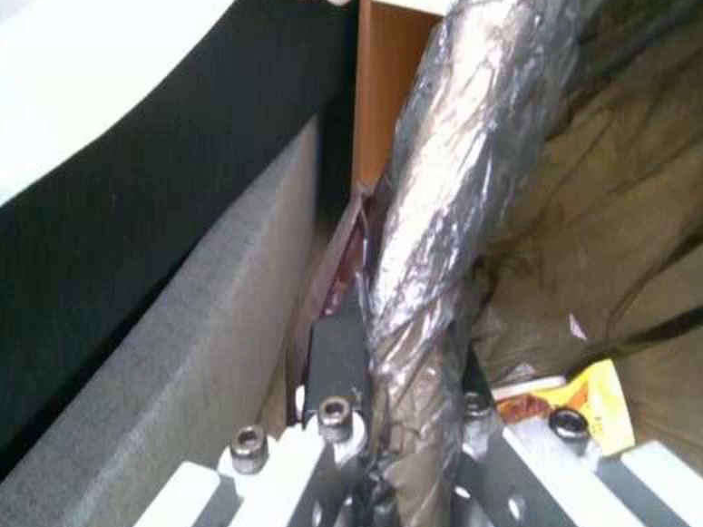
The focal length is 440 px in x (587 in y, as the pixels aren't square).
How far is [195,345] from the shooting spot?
31.1cm

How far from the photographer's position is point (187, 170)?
1.012 feet

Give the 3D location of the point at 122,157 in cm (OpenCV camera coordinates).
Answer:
(-12.9, -4.5, 24.7)

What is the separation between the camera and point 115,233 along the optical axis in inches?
10.21

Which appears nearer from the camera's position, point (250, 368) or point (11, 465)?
point (11, 465)

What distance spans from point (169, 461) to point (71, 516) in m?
0.08

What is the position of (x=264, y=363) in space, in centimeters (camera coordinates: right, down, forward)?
(-9.0, 7.8, 45.5)

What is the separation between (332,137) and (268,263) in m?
0.23

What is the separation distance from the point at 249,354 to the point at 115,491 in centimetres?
16.4

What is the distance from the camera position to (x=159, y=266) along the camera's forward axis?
309mm

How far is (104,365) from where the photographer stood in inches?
11.00

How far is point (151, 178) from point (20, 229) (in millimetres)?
85

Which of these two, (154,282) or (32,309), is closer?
(32,309)

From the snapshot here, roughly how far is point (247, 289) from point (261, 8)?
0.539ft

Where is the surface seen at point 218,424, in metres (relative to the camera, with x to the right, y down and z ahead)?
(-0.112, 0.102, 0.366)

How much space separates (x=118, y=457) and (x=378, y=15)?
388mm

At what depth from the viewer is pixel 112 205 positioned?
9.83 inches

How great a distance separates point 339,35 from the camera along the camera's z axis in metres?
0.47

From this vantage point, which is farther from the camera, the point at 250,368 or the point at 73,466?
the point at 250,368

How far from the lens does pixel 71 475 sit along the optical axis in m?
0.24

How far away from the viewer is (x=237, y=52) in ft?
1.04
